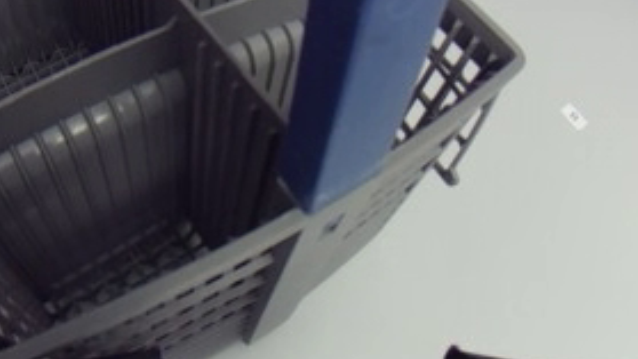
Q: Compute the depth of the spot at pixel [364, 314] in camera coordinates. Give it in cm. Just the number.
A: 21.3
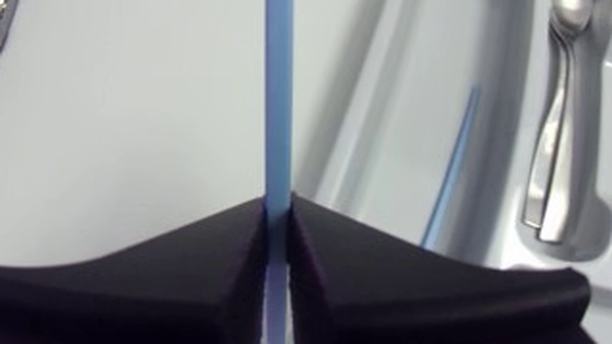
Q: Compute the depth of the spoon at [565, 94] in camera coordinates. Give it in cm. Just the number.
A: 24.1
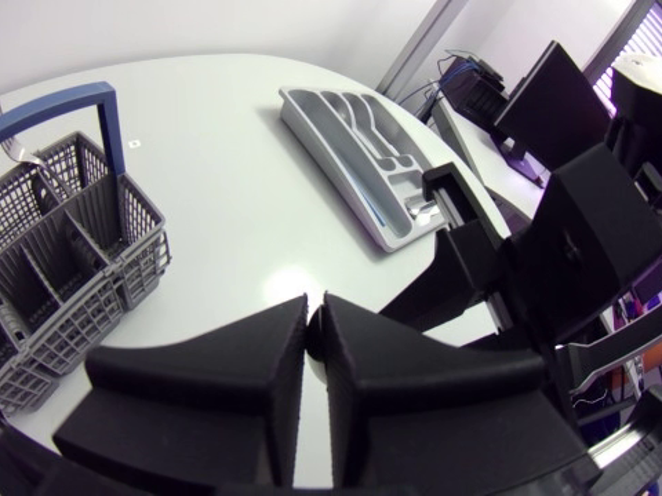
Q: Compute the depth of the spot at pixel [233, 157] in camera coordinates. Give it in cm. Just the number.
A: 45.3
